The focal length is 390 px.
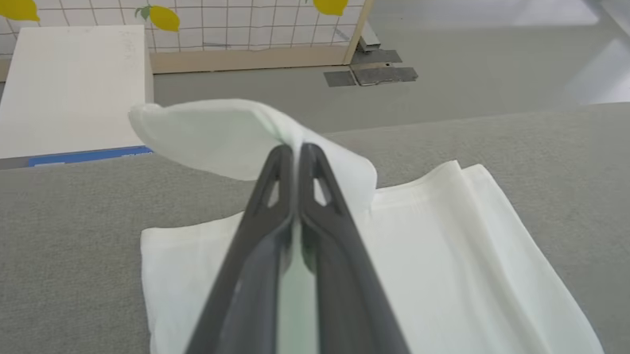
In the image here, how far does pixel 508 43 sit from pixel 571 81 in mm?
190

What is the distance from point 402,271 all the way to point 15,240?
29.1cm

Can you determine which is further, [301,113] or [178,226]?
[301,113]

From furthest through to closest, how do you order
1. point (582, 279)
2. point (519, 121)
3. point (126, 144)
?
point (126, 144)
point (519, 121)
point (582, 279)

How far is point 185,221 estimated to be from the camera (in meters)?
0.31

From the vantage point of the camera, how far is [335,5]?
768 mm

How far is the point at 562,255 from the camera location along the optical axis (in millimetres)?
363

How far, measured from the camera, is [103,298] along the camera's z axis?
0.27 metres

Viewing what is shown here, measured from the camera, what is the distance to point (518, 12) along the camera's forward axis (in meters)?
1.22

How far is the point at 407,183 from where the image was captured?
368 mm

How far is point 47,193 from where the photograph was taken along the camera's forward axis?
0.30 metres

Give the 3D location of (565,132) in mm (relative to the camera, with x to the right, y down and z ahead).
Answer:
(285, -53, 467)

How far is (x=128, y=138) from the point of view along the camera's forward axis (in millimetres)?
556

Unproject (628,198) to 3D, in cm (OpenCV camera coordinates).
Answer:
(31.6, 2.1, 42.1)

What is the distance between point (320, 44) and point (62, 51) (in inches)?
20.15

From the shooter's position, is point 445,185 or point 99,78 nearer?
point 445,185

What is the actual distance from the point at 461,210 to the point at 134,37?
619 mm

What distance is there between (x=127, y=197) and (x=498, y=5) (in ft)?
4.24

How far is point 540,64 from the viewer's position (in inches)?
42.99

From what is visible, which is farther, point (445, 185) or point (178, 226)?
point (445, 185)

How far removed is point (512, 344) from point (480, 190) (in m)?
0.13

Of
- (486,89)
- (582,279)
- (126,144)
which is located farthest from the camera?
(486,89)

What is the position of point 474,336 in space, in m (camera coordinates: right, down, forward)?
(0.113, 0.114, 0.305)
